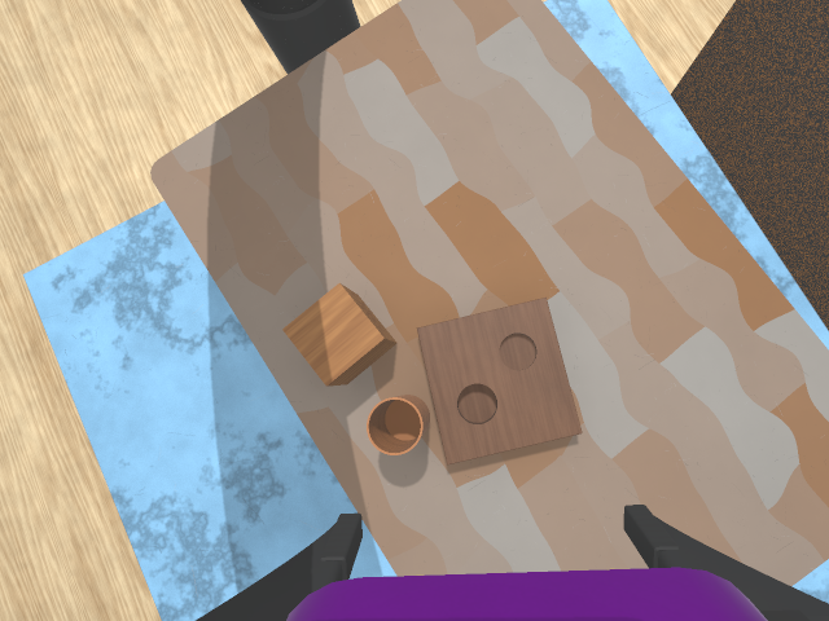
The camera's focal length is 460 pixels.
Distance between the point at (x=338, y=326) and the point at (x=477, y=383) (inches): 4.2
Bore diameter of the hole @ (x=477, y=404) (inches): 1.1
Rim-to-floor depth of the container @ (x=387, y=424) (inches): 1.9
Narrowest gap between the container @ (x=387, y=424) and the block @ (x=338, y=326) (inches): 1.2
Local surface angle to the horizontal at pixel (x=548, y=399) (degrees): 0
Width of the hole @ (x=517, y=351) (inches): 1.1
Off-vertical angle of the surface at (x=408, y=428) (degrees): 90
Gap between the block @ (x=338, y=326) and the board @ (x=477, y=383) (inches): 0.7
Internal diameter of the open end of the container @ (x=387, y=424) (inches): 1.3
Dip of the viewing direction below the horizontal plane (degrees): 79
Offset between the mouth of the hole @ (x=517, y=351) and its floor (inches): 0.2
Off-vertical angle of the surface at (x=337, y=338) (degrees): 90
